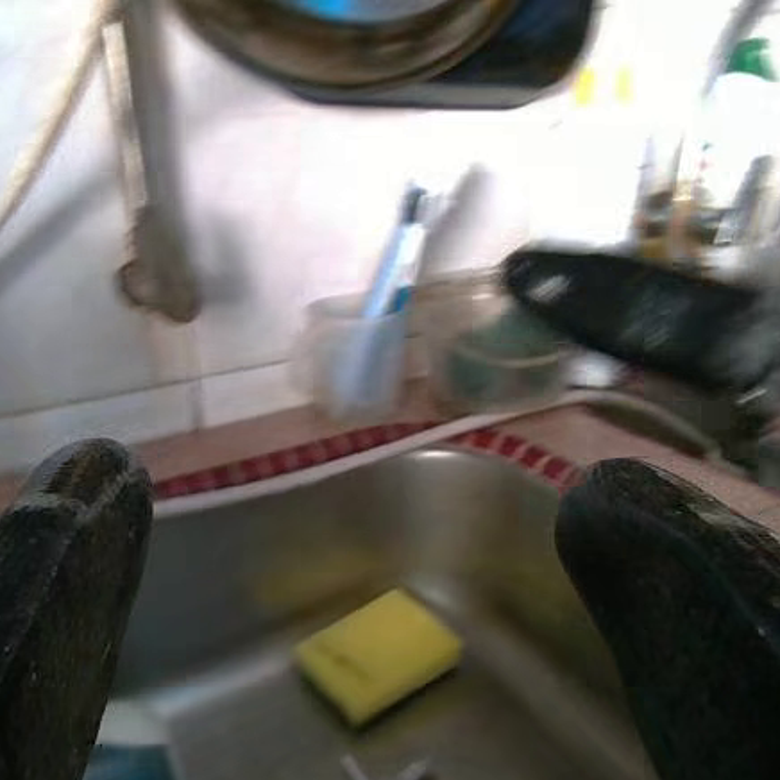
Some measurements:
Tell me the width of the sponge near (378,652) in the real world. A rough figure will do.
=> 7 cm
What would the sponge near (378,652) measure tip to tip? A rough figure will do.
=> 10 cm
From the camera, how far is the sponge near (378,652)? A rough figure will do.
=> 48 cm
